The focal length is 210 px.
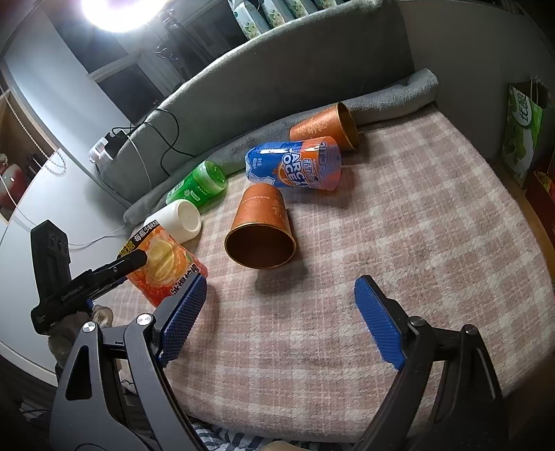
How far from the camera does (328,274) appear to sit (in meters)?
0.197

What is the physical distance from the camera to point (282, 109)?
0.346 m

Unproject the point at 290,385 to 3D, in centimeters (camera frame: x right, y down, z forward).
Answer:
(1.1, 14.8, 14.7)

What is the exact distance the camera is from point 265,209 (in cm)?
21.4

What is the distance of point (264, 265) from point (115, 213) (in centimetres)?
62.2

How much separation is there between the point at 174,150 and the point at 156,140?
2.00 inches

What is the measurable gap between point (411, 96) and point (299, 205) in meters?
0.239

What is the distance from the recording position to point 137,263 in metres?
0.177

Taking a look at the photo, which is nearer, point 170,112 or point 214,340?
point 214,340

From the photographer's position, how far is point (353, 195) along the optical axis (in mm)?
238

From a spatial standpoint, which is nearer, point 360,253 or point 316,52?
point 360,253

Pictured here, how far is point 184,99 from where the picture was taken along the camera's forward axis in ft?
1.074

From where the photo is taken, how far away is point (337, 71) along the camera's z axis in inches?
11.07

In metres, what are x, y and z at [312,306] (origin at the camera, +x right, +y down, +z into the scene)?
(0.032, 0.081, 0.186)

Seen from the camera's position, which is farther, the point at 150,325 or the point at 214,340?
the point at 214,340

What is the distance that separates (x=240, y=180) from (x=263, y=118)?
12.4 centimetres

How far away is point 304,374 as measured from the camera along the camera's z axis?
14.9 centimetres

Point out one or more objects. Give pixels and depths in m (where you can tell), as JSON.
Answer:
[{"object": "cloth", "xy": [398, 226], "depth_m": 0.187}, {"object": "green box", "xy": [520, 138]}, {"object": "orange cup", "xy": [260, 229]}]
